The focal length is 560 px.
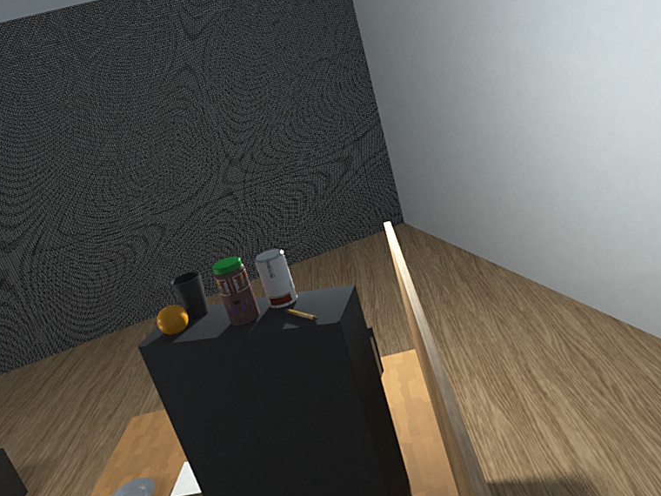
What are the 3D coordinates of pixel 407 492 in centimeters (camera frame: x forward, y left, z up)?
(142.8, -19.7, -62.4)

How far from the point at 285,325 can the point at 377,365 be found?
33.8 centimetres

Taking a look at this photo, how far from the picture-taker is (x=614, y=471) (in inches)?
83.57

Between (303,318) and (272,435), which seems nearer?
(303,318)

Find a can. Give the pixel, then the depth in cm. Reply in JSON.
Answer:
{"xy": [276, 278], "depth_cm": 122.9}

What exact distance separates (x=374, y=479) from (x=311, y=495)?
0.554ft

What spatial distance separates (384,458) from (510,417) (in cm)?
147.4

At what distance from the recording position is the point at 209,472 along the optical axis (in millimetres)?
1375

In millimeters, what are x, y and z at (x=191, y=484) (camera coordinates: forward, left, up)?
(1600, 395, -674)

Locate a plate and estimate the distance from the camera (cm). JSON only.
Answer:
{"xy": [132, 492], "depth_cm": 171.6}

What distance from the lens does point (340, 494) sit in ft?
4.28

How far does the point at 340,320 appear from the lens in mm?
1131

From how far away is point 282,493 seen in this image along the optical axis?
134.7 cm

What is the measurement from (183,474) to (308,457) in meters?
0.56

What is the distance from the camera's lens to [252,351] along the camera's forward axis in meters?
1.20

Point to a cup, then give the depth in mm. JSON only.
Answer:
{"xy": [190, 294], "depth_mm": 1300}

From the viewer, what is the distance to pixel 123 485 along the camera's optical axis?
1.74 meters

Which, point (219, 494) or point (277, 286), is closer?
point (277, 286)

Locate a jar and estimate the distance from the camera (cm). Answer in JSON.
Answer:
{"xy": [236, 291], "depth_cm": 119.2}

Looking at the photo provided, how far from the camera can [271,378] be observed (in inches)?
47.89

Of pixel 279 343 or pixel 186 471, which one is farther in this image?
pixel 186 471
